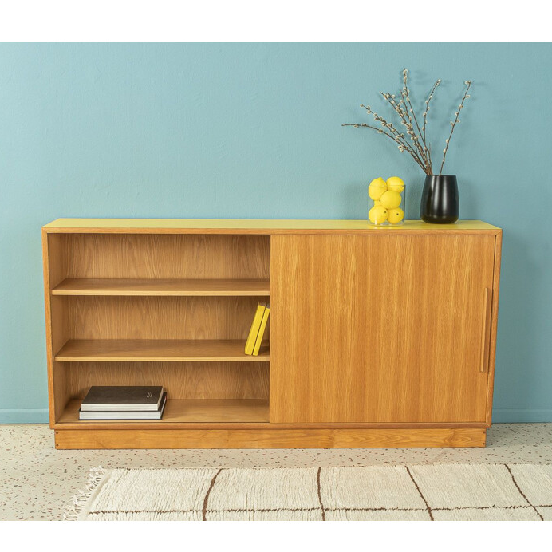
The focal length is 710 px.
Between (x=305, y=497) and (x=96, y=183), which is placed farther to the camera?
(x=96, y=183)

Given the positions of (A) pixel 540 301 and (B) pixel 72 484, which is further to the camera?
(A) pixel 540 301

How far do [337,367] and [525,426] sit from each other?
1156mm

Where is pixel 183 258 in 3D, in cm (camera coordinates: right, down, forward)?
(-46, -9, 352)

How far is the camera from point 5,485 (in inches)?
117

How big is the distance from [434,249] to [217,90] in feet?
4.21

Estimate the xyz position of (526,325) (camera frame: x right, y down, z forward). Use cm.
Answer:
(130, 25, 368)

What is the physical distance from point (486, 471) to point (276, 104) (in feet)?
6.42

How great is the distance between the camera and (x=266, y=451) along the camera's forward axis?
3.34m

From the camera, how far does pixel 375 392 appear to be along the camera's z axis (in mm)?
3298

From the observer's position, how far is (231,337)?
11.9 feet

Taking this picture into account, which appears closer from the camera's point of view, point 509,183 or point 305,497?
point 305,497

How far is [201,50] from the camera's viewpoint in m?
3.38

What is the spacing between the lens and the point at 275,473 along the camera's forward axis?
3073mm

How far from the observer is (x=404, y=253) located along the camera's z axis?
3.20 meters

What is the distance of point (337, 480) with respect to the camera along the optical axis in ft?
9.89

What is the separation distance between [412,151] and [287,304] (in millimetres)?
993

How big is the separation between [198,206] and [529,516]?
6.62 ft

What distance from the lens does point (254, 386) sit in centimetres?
365

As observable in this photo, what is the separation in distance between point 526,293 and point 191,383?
5.87 ft

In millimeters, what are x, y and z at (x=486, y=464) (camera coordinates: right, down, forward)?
(950, 849, 3188)
